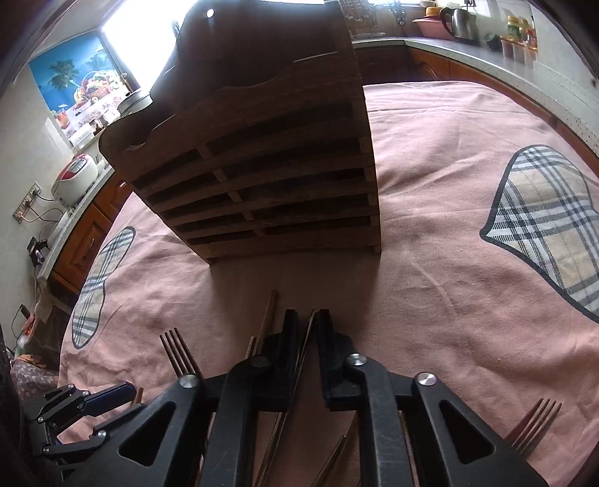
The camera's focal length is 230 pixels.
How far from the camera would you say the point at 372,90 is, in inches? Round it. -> 12 in
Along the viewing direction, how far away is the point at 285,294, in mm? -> 143 mm
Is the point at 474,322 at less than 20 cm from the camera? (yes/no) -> yes
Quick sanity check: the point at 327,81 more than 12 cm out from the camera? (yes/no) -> no
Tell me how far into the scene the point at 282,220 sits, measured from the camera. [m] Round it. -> 0.13 m
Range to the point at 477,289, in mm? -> 105 mm
